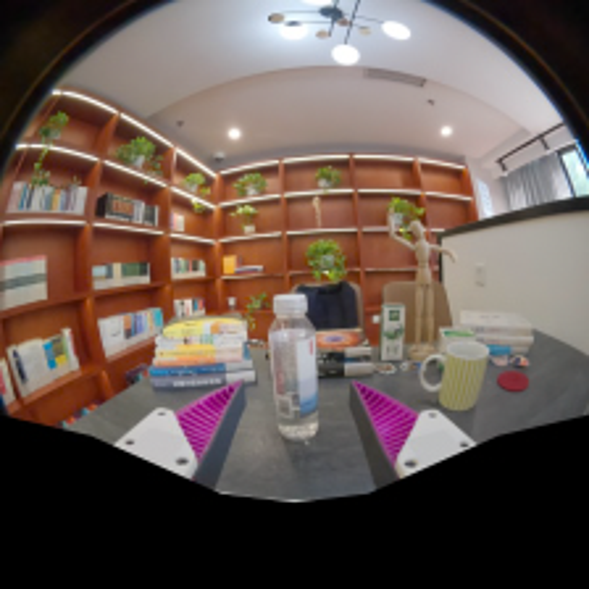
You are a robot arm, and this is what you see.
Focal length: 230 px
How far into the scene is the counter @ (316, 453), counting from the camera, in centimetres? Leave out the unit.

22.9

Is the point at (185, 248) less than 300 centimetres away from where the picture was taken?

yes

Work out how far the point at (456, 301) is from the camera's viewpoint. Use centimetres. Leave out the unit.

106.9

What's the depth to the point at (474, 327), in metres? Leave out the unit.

0.421

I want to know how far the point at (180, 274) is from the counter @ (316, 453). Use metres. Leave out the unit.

2.421

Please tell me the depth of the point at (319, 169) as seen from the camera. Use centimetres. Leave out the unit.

244.9

